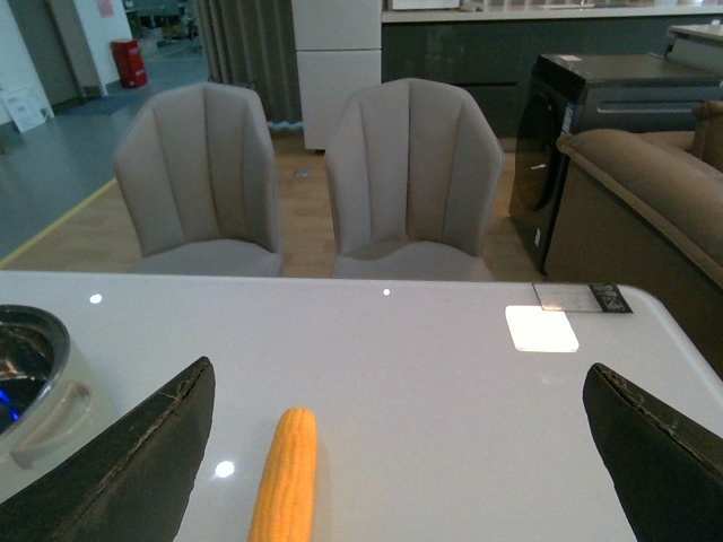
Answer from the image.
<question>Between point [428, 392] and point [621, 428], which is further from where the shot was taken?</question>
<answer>When point [621, 428] and point [428, 392] are compared by camera distance, the farther is point [428, 392].</answer>
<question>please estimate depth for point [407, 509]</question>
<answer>The range from the camera to point [407, 509] is 0.415 m.</answer>
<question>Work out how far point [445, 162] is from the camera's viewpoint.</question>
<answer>Relative to the camera, point [445, 162] sits at a depth of 1.178 m.</answer>
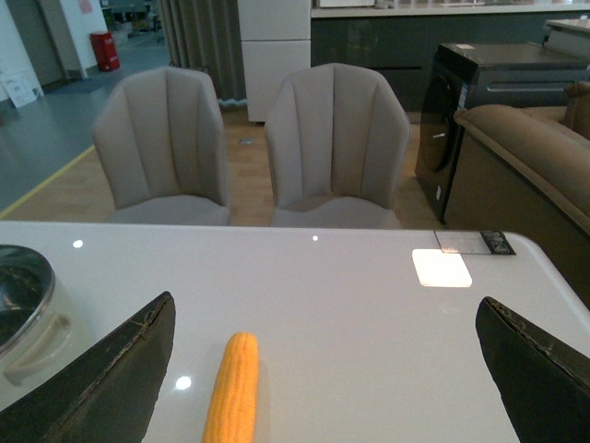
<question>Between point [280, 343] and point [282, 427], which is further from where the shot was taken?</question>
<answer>When point [282, 427] and point [280, 343] are compared by camera distance, the farther is point [280, 343].</answer>
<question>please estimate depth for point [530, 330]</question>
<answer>The range from the camera to point [530, 330] is 0.083 m.</answer>
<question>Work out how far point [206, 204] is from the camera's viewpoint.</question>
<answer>Relative to the camera, point [206, 204] sits at a depth of 1.345 m.</answer>
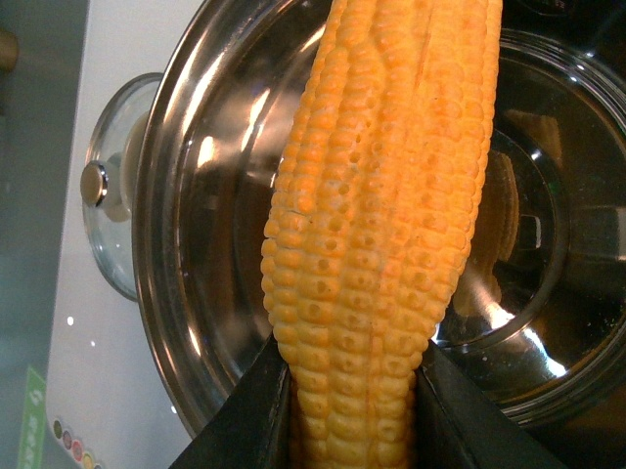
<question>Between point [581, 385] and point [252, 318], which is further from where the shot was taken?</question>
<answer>When point [252, 318] and point [581, 385] are compared by camera distance, the farther is point [252, 318].</answer>
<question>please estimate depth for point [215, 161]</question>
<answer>The range from the camera to point [215, 161] is 0.194 m.</answer>
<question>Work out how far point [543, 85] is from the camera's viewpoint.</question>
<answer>Relative to the camera, point [543, 85] sits at a depth of 0.164 m.</answer>
